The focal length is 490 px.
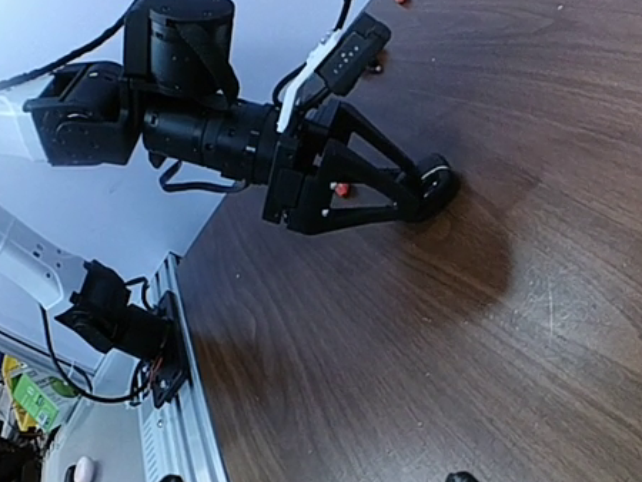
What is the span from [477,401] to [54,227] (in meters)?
0.685

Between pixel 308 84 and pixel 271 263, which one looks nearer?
pixel 308 84

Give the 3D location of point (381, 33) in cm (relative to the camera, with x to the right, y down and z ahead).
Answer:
(3.8, -12.8, 28.0)

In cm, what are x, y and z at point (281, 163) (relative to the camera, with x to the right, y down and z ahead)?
(-2.5, -4.9, 30.2)

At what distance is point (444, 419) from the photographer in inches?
10.03

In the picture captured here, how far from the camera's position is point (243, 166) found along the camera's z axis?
316 millimetres

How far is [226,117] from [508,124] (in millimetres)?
201

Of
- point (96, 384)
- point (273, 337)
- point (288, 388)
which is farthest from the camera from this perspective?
point (96, 384)

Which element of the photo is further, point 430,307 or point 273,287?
point 273,287

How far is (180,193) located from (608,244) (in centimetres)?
64.7

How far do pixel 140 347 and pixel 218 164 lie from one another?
34.3cm

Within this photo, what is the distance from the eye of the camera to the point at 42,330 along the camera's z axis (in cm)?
74.5

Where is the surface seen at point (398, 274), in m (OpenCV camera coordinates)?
(0.056, 0.024, 0.346)

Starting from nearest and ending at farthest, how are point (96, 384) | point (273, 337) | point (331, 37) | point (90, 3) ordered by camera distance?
1. point (331, 37)
2. point (273, 337)
3. point (90, 3)
4. point (96, 384)

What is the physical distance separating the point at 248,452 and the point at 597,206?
317 mm

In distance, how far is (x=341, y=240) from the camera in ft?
1.384

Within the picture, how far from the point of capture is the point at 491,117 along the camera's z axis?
13.66 inches

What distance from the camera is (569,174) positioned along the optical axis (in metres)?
0.268

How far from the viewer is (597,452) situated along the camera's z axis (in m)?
0.180

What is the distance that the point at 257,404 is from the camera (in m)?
0.398

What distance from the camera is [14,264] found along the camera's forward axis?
45.3 cm

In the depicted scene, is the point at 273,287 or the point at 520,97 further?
the point at 273,287

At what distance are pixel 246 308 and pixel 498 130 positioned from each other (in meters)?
0.304
